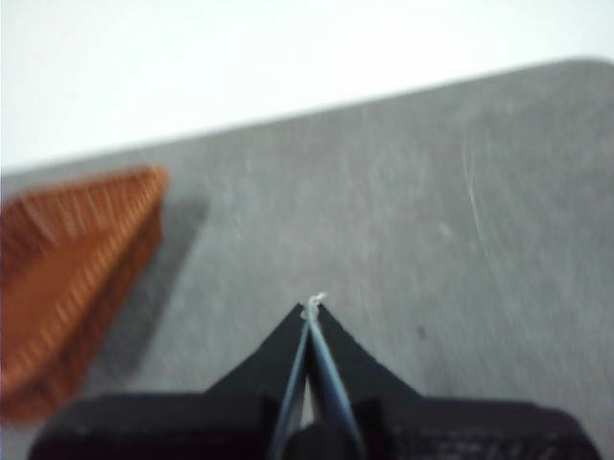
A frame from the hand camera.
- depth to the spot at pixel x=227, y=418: 5 centimetres.
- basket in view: Y.
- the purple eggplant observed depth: Not in view.
